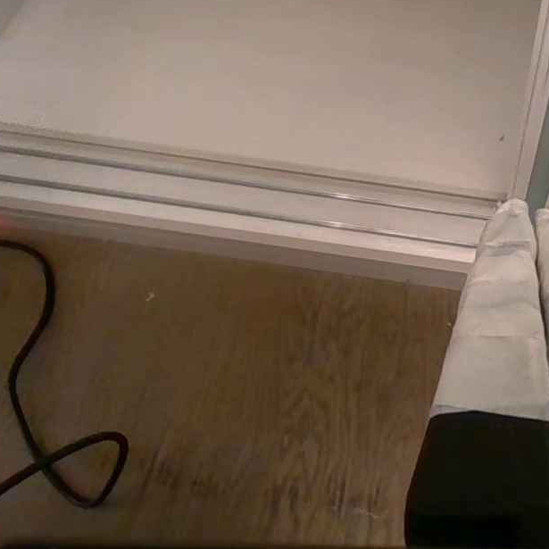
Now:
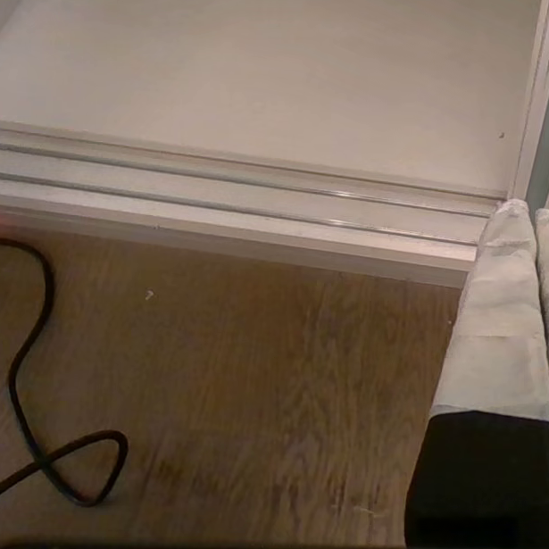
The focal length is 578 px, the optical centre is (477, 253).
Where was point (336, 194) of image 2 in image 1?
[336, 196]
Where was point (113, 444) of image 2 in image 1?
[114, 445]
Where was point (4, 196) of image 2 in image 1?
[5, 198]
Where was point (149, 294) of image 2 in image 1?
[149, 295]
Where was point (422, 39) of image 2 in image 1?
[422, 42]
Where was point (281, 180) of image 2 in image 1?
[281, 182]
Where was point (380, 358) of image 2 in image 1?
[380, 359]
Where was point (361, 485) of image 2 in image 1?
[361, 486]
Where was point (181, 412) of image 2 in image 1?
[181, 414]
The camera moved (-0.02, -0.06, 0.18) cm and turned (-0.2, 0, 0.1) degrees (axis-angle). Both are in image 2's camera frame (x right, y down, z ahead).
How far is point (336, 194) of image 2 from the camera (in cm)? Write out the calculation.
In image 1: (336, 196)
Lens distortion: small
Without the rotation = (336, 196) rotated by (0.2, 0, -0.1) degrees = (336, 194)
Disparity in x = 336 - 336 = 0 px, too small to triangulate
Depth by eye ≈ 74.2 cm
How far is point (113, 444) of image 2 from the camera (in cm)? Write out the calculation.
In image 1: (114, 445)
Lens distortion: small
Without the rotation = (114, 445) rotated by (0.2, 0, -0.1) degrees = (115, 443)
Disparity in x = 115 - 113 = 2 px, too small to triangulate
Depth by eye ≈ 65.0 cm
